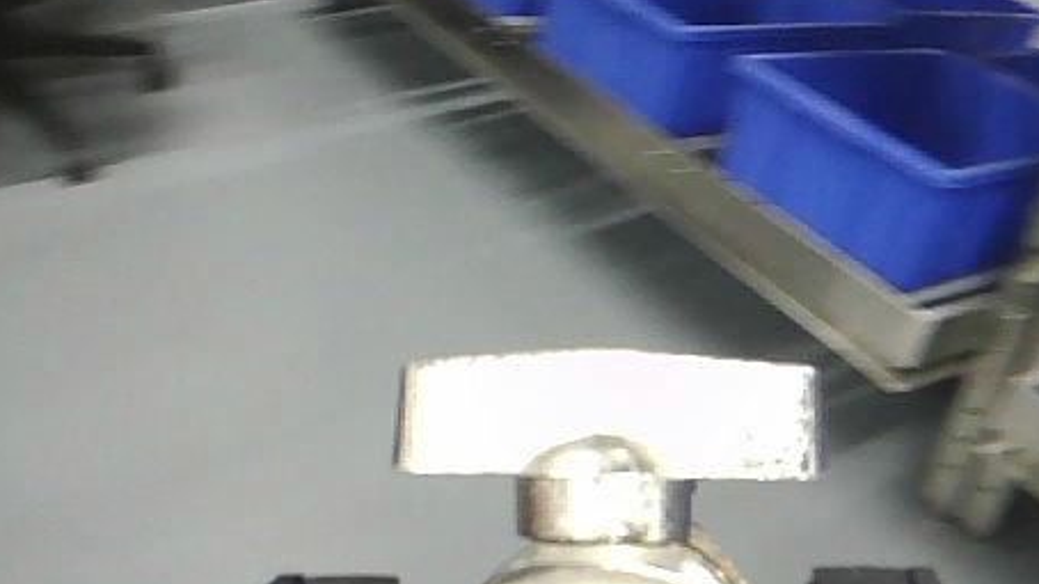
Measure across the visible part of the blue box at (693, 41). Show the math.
Real size ≈ 54.3 cm
Endpoints: (538, 39), (886, 44)
Size in the image = √((886 - 538)² + (44 - 39)²) = 348 px
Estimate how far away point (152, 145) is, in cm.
205.6
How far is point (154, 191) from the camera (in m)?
1.93
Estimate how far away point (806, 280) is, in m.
1.46
